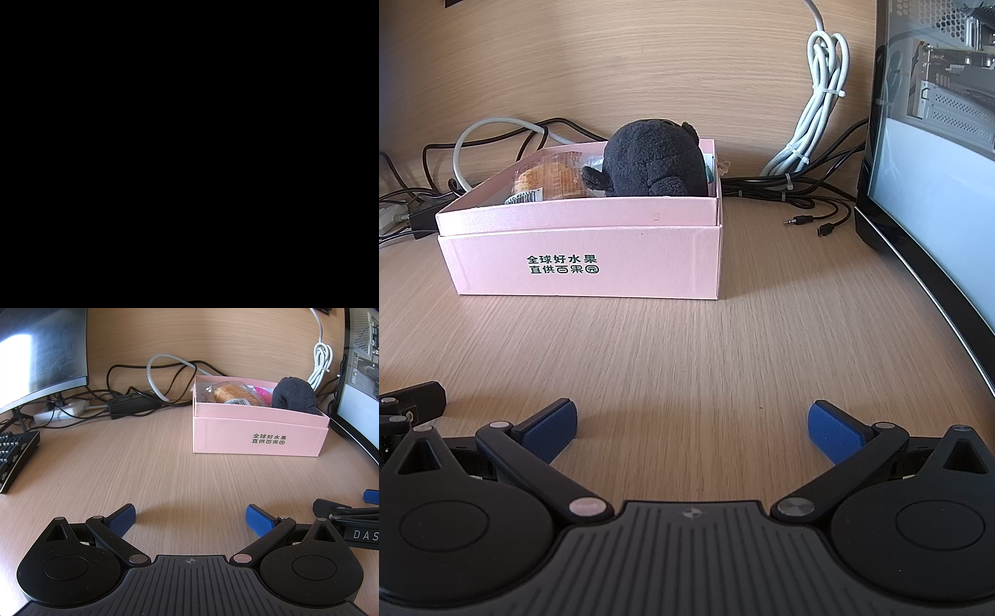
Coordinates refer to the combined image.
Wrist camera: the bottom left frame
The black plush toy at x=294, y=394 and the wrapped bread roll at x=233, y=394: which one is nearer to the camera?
the black plush toy
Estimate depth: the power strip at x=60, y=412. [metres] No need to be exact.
0.34m
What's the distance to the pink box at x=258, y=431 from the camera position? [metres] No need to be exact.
0.20m
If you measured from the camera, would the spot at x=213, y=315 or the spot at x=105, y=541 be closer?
the spot at x=105, y=541
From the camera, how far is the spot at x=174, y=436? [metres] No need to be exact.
0.26m
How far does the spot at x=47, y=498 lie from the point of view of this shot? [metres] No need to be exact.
0.16m
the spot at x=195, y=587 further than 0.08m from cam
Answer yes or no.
no
